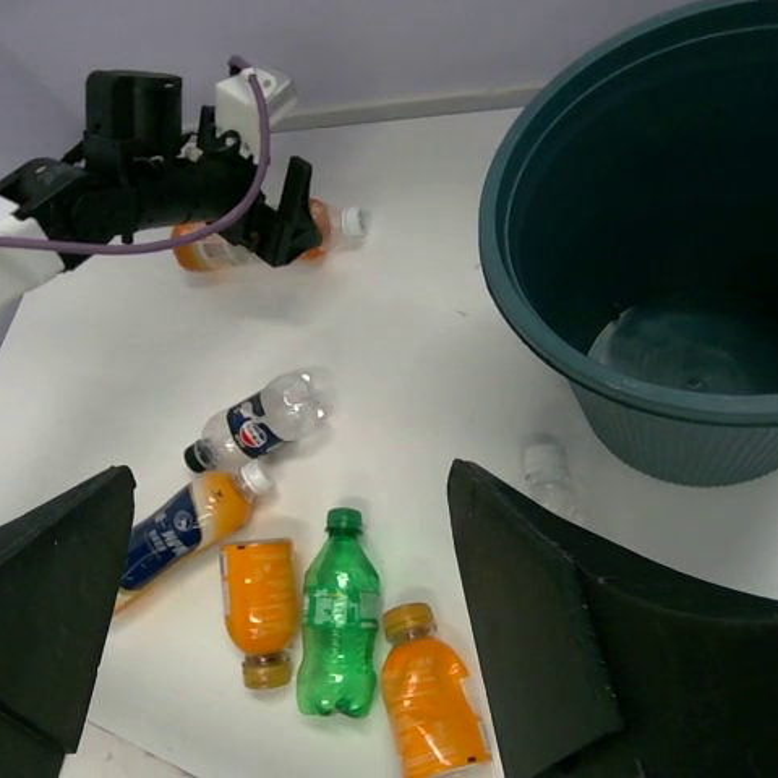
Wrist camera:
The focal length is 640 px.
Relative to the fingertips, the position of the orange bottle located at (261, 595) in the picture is lower.
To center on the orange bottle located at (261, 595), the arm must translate left.
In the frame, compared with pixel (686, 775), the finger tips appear higher.
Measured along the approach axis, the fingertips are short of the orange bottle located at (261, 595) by 12.4 centimetres.
